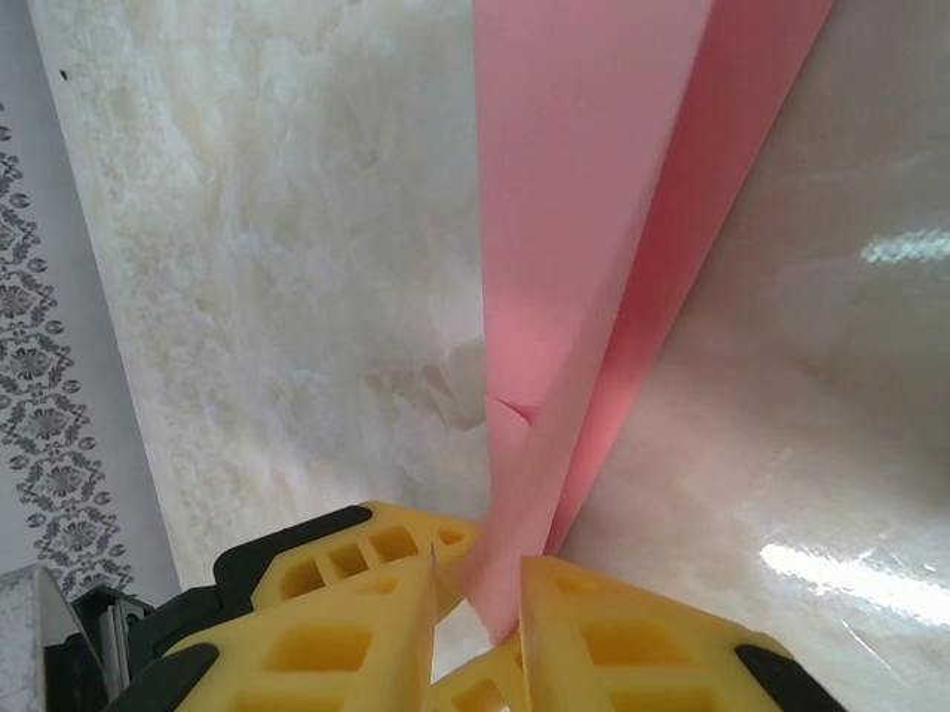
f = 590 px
the salmon-pink paper sheet at pixel <628, 111> vertical offset from gripper line, tool frame: 67 millimetres up
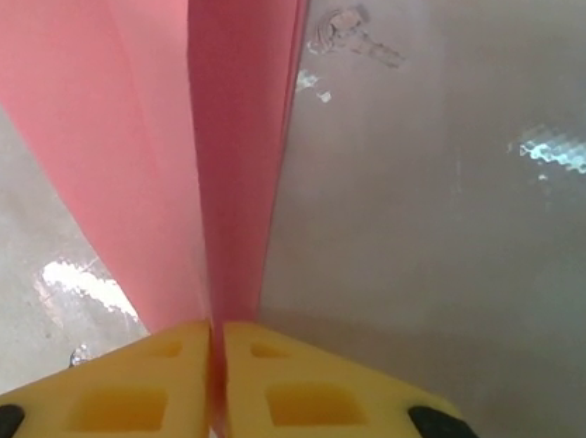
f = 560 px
the pink sheet at pixel <142, 87> vertical offset from gripper line, tool frame: 39 millimetres up
